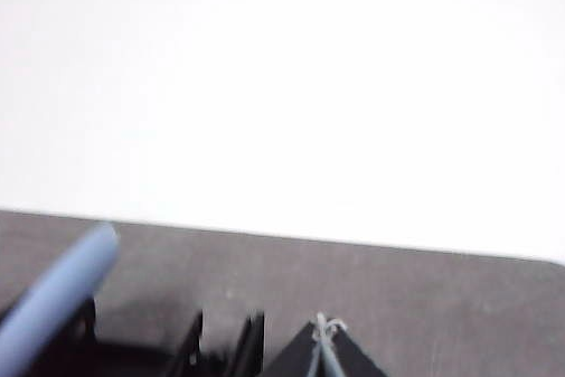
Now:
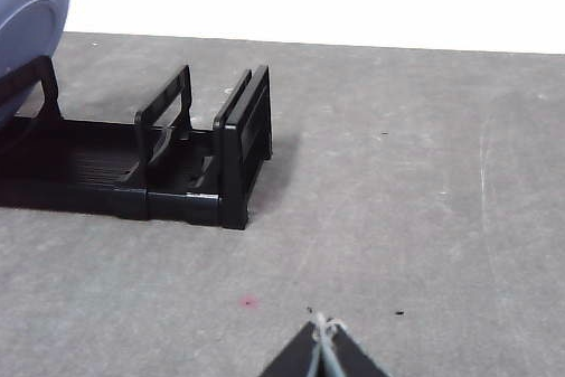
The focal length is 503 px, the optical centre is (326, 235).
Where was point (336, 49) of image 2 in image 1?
[321, 245]
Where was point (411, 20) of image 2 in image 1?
[383, 226]
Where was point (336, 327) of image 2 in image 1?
on the gripper
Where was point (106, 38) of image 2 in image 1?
[130, 229]
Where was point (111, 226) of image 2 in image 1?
out of view
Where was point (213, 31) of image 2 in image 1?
[220, 225]
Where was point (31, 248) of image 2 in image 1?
out of view
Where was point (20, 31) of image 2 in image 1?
[80, 298]
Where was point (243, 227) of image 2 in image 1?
out of view
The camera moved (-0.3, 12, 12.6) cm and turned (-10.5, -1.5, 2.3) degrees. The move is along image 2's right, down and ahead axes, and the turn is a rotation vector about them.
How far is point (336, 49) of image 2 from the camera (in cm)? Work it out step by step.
In image 1: (321, 245)
Lens distortion: small
Without the rotation = (321, 245) rotated by (10.5, 1.5, -2.3) degrees = (333, 152)
Disparity in y = 152 - 49 = 103 px
Pixels from centre = 152 - 235 = -83 px
Depth = (focal length * move down - pixels from centre * move ahead) / disparity = (503 * 12 - (-83) * 12.6) / 103 = (6036 - (-1045.8)) / 103 = 7081.8 / 103 = 68.8 cm
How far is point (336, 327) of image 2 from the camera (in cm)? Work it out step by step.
In image 1: it moves with the camera, so can't triangulate
Depth by eye ~ 12.9 cm
